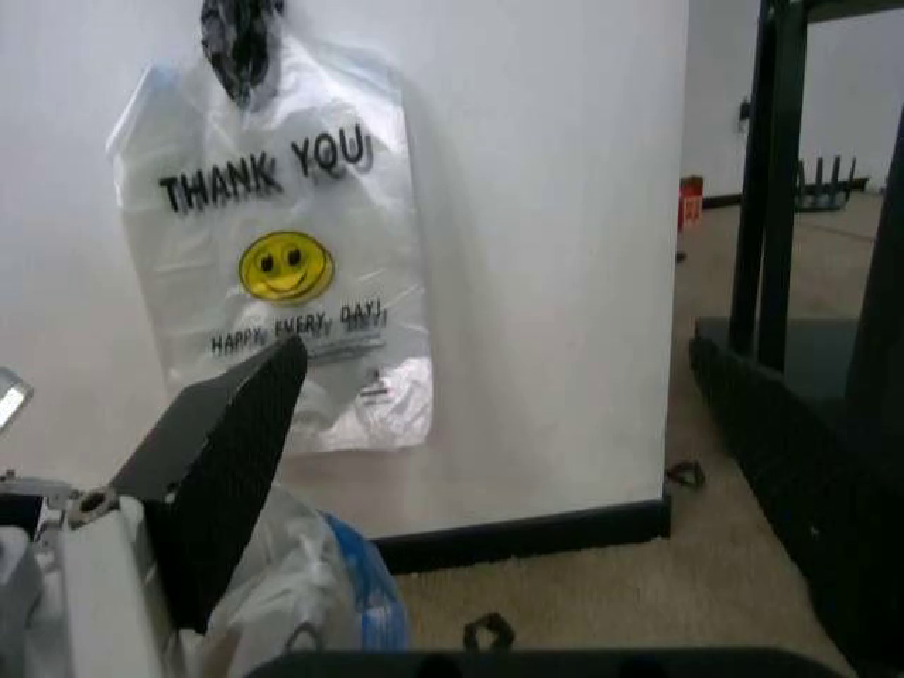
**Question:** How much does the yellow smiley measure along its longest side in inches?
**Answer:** 4.5 inches.

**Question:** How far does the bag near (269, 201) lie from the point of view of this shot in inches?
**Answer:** 20.4 inches.

